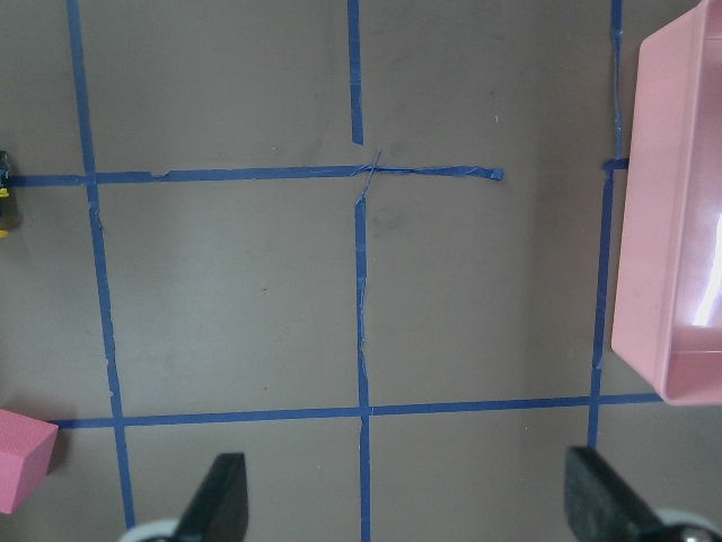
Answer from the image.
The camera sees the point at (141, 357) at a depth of 505 mm.
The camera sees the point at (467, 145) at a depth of 482 mm.
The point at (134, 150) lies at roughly 470 mm from the camera.
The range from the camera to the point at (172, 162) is 473 mm.
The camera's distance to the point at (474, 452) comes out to 536 mm.
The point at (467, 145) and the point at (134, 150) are 302 mm apart.
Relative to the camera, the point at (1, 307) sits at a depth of 491 mm.
